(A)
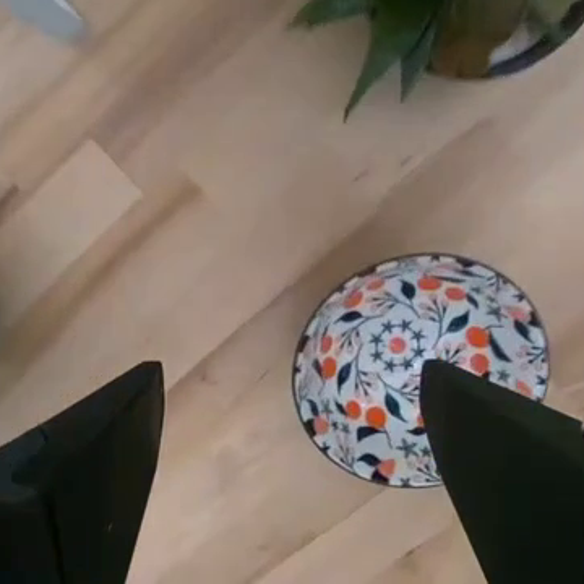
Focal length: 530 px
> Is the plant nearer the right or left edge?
right
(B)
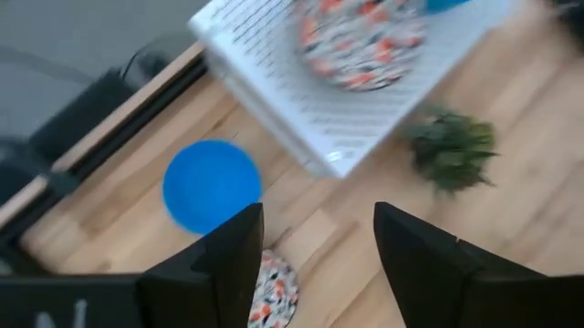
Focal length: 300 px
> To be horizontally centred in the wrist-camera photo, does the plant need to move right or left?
left
